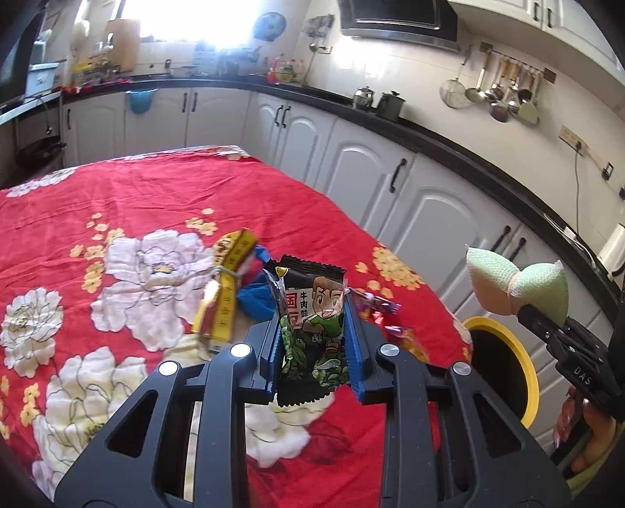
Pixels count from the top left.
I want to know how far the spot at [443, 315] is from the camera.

~29.1 cm

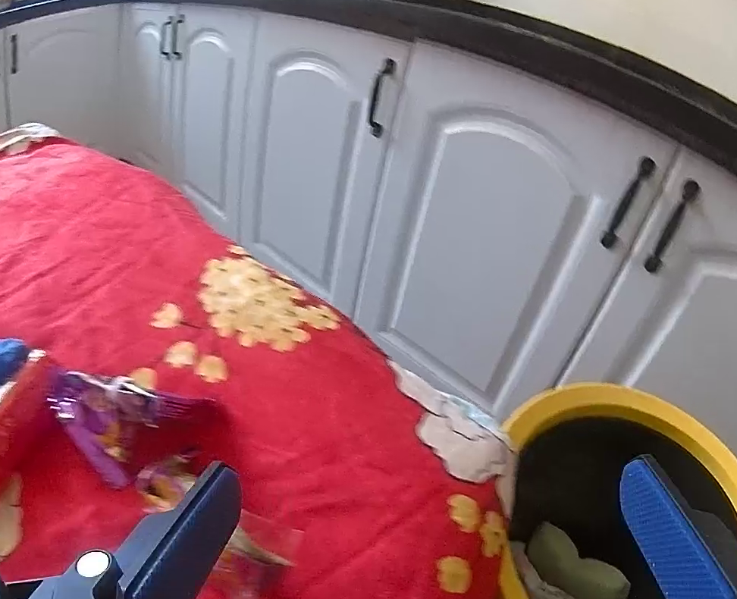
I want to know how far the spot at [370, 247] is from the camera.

~82.1 cm

